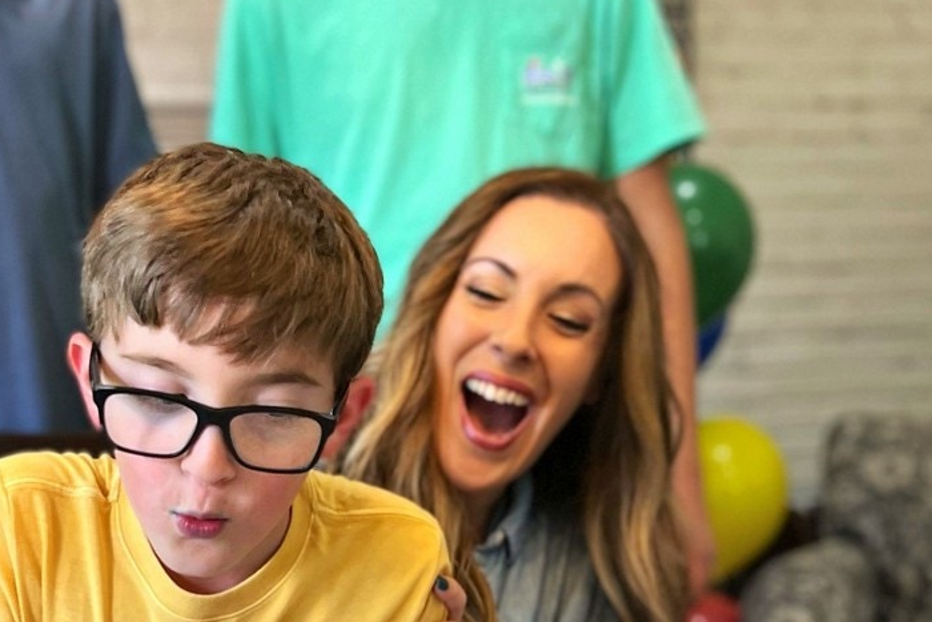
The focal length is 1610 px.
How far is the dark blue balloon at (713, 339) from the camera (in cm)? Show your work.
Opposite edges: (727, 312), (699, 366)
Real size ~ 14.4 cm
Size in the image = sqrt((727 - 699)**2 + (366 - 312)**2) = 61 px
Distance = focal length * real size / size in the image = 1610 * 14.4 / 61 = 380.1 cm
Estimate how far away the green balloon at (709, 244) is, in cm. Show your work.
Opposite edges: (689, 160), (719, 319)
Real size ~ 36.4 cm
Size in the image = sqrt((719 - 689)**2 + (319 - 160)**2) = 162 px
Distance = focal length * real size / size in the image = 1610 * 36.4 / 162 = 361.8 cm
